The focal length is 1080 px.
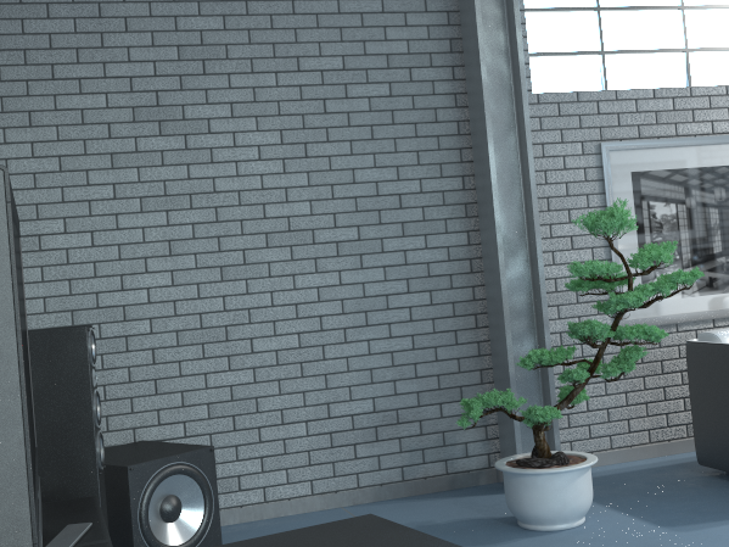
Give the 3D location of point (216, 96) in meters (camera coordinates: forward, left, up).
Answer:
(5.22, 0.72, 0.86)

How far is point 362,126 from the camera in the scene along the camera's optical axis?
543cm

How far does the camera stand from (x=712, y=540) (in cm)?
421

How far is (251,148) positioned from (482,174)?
1162 mm

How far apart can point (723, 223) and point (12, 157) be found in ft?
12.4

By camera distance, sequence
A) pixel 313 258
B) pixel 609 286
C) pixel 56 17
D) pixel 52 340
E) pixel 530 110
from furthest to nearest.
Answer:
pixel 530 110 > pixel 313 258 > pixel 56 17 > pixel 609 286 > pixel 52 340

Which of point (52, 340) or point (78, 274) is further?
point (78, 274)

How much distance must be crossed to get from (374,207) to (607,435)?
5.79 ft

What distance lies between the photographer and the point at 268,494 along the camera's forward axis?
5.26m

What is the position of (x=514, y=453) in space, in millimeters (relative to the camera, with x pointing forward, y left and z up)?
(5351, -737, -885)

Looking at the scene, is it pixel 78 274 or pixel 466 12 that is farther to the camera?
pixel 466 12

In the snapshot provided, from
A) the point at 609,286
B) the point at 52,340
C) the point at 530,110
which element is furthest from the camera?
the point at 530,110

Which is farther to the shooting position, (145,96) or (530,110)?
(530,110)

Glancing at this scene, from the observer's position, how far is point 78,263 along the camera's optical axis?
5022 millimetres

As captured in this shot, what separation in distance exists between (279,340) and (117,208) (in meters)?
1.00

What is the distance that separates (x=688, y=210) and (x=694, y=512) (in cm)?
193

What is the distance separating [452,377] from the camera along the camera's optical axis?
18.2 ft

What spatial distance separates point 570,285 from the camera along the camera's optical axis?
181 inches

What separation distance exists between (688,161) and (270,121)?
92.9 inches

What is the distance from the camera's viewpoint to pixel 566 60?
5998 mm

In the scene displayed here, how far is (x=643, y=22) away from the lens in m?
6.15

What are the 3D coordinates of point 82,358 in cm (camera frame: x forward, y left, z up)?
(389, 101, -30)

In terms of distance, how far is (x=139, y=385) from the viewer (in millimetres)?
5092
